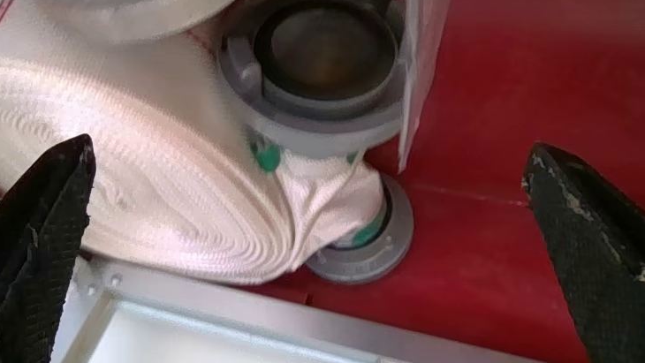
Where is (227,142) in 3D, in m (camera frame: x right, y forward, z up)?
(-0.050, 0.297, 0.021)

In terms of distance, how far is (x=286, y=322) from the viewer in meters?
0.441

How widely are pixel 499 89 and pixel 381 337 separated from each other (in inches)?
7.69

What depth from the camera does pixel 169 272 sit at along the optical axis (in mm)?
476

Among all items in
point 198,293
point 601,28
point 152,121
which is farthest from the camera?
point 198,293

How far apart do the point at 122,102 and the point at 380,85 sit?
0.123 metres

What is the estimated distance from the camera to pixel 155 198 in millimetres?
359

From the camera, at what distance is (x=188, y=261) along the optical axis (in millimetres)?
455

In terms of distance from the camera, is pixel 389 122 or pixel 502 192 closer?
pixel 389 122

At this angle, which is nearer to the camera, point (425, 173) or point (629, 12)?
point (629, 12)

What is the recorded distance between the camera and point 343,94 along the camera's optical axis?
280 mm

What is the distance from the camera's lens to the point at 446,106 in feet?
1.386

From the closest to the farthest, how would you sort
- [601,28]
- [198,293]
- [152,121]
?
[152,121] → [601,28] → [198,293]

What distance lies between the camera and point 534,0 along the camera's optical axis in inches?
12.54

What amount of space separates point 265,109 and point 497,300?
12.38 inches

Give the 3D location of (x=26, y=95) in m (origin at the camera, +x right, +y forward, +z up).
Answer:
(-0.142, 0.262, 0.041)

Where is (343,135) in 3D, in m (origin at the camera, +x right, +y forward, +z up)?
(0.009, 0.270, 0.022)

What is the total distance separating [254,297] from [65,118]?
0.228 metres

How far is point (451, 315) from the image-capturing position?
0.497m

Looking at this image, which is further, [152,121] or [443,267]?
[443,267]

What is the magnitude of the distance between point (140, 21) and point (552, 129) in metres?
0.319

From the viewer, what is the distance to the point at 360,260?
49.5 centimetres

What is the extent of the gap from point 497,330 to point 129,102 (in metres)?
0.363
